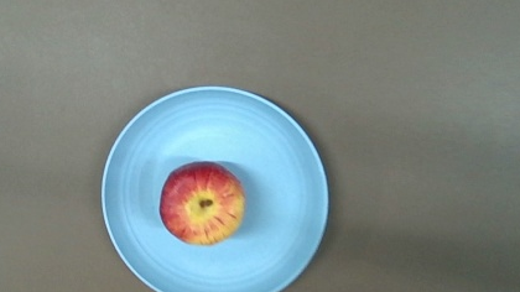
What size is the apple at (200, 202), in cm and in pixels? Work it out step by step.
Physical size: about 6.7 cm
Edge pixels: (160, 202), (244, 202)
Size in pixels = 244 - 160 = 84 px
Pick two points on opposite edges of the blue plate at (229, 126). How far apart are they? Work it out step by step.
Physical size: about 19.9 cm
Edge pixels: (102, 197), (327, 197)
Size in pixels = 327 - 102 = 225 px
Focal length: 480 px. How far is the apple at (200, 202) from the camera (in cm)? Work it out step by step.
Distance from the camera = focal length * physical size / size in pixels = 480 * 6.7 / 84 = 38.3 cm
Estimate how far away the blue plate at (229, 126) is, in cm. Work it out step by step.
Distance from the camera = focal length * physical size / size in pixels = 480 * 19.9 / 225 = 42.5 cm
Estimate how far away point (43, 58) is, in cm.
44.8
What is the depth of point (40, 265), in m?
0.487
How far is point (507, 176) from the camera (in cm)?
40.1
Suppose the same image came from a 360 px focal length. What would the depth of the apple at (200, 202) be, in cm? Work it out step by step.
Distance from the camera = focal length * physical size / size in pixels = 360 * 6.7 / 84 = 28.7 cm
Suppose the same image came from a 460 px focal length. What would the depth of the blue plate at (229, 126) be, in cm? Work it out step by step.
Distance from the camera = focal length * physical size / size in pixels = 460 * 19.9 / 225 = 40.7 cm
